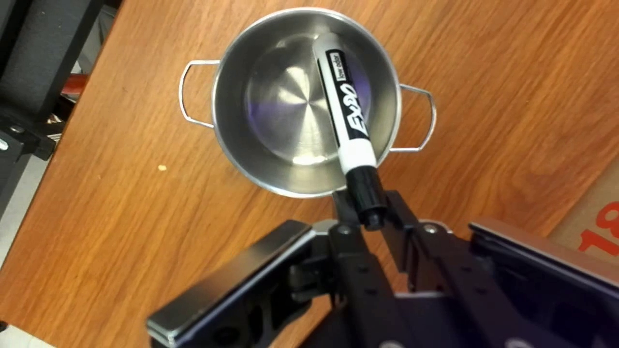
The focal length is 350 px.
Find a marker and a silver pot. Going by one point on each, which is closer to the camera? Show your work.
Marker: pixel (355, 150), depth ≈ 16.4 cm
Silver pot: pixel (272, 120), depth ≈ 22.9 cm
Compare the depths: 16.4 < 22.9
Closer to the camera: marker
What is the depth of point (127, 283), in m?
0.282
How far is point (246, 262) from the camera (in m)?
0.108
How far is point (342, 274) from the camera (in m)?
0.099
